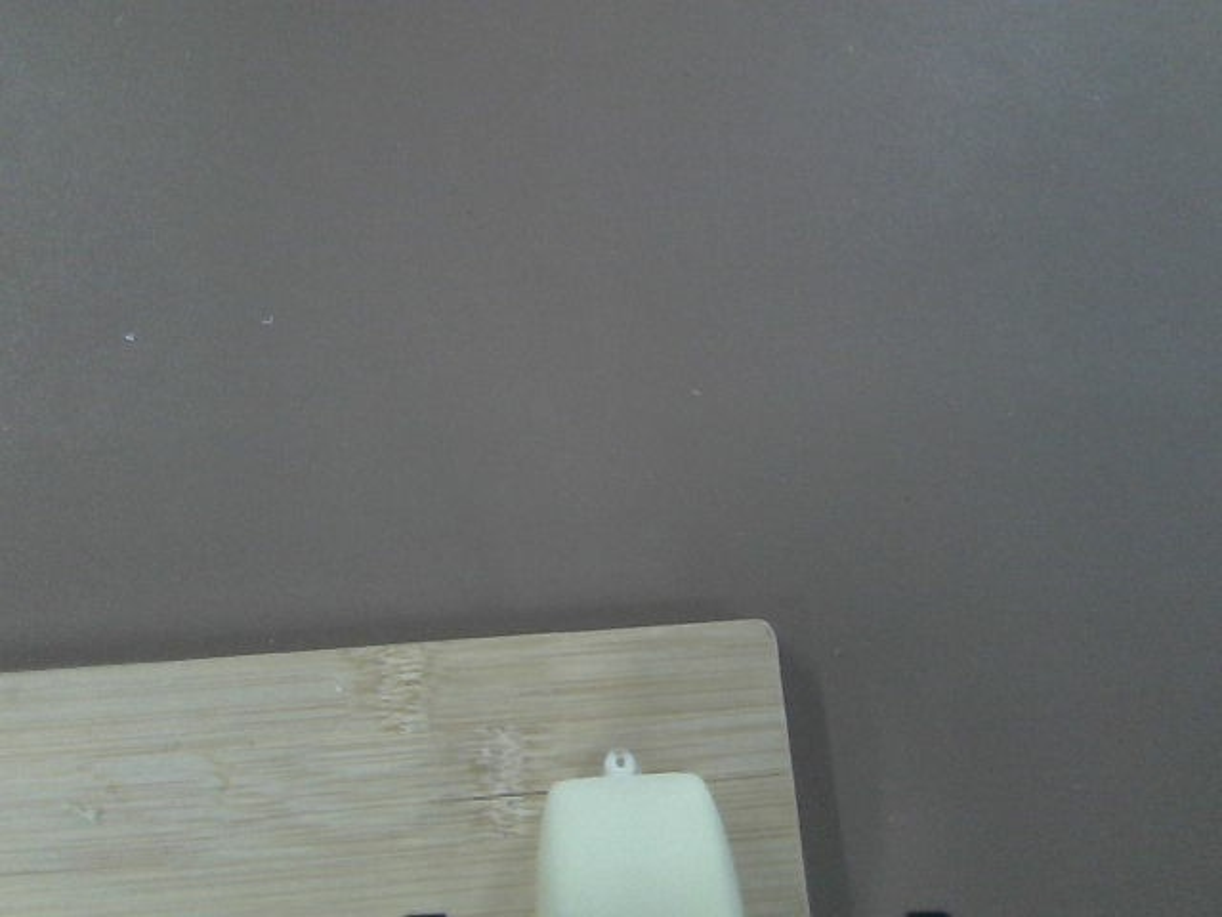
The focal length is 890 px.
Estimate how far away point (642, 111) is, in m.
0.257
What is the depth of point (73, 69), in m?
0.255
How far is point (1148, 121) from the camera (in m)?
0.261
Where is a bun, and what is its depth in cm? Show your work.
Pixel: (634, 845)
Opposite edges: (541, 833), (724, 833)
Span in the image = 724 - 541 = 183 px
Actual span ≈ 3.2 cm
Depth = focal length · actual span / span in the image = 890 · 3.2 / 183 = 15.6 cm
